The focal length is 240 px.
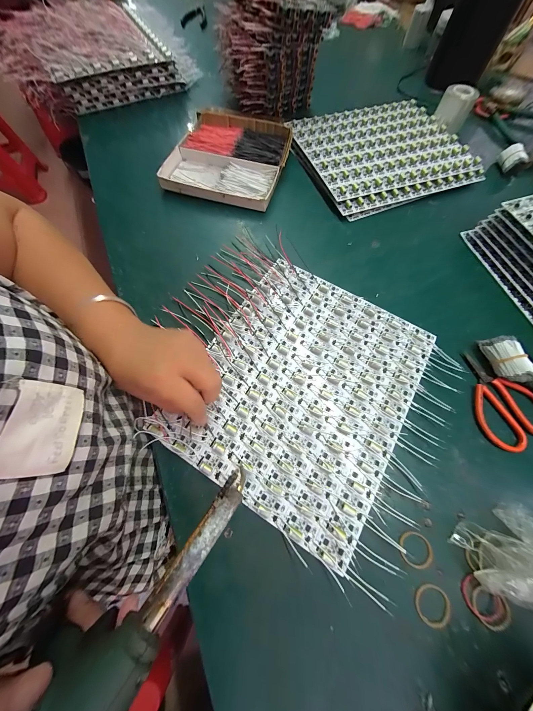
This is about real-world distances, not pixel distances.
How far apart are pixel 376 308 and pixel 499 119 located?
22.21 inches

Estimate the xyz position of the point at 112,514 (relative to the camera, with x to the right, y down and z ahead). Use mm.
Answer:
(-121, 124, 184)

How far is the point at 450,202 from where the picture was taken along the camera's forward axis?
408 millimetres

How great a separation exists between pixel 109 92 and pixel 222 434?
71.4cm

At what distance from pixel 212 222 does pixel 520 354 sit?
1.473 feet

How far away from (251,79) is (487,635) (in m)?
0.820

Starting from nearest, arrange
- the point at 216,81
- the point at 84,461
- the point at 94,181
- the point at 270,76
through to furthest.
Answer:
the point at 84,461 → the point at 94,181 → the point at 270,76 → the point at 216,81

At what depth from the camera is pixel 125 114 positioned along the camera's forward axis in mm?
509

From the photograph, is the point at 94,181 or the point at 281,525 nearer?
the point at 281,525

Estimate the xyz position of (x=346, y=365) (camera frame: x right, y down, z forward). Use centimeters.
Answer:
(9.7, 1.2, 28.7)

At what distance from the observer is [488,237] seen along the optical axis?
348 millimetres

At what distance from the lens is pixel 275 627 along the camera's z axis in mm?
198

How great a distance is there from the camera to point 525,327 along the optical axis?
315 mm

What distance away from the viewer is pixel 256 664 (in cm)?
19.1

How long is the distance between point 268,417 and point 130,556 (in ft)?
0.624

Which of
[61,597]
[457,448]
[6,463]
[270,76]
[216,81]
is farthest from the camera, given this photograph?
[216,81]

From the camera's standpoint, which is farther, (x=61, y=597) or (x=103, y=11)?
(x=103, y=11)

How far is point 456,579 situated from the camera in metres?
0.214

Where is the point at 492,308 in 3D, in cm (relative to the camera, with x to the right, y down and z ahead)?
(30.8, -6.4, 32.1)

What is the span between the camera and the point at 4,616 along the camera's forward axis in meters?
0.131

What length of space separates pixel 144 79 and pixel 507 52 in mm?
815

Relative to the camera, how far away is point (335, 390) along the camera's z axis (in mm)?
277
